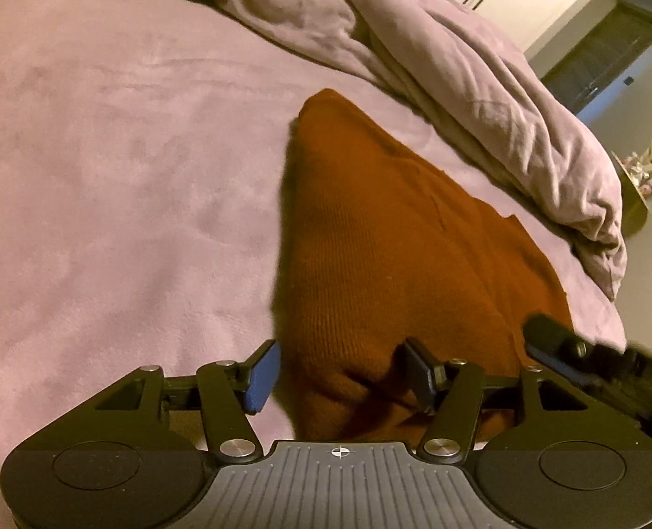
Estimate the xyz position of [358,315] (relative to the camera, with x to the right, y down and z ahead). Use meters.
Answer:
(0.014, 0.023, 0.153)

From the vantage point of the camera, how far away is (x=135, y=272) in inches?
6.48

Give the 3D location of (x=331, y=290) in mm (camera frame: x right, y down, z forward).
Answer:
(2, 12, 163)

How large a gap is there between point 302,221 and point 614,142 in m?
3.084

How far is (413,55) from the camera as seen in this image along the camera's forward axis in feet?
1.310

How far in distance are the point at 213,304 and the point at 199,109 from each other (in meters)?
0.175

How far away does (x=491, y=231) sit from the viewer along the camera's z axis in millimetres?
336

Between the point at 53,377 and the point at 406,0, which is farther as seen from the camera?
the point at 406,0

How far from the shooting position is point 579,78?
8.195 ft

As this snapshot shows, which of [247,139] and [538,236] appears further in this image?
[538,236]

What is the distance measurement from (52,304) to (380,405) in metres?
0.166

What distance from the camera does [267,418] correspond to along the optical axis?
5.68 inches

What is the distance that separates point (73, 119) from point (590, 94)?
380.5cm

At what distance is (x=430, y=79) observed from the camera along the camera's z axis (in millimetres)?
414

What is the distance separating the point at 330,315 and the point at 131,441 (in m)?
0.106

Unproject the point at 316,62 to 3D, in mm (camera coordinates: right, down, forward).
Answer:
(-14, -270, 406)

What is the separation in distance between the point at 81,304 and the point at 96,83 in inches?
7.79

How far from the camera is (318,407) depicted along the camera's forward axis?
0.469ft

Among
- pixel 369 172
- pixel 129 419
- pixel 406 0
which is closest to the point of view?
pixel 129 419

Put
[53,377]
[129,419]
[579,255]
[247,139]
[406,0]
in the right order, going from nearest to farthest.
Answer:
[129,419] < [53,377] < [247,139] < [406,0] < [579,255]

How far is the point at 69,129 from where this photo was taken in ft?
0.592

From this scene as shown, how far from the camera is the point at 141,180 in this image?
0.196m

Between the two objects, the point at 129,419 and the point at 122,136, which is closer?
the point at 129,419
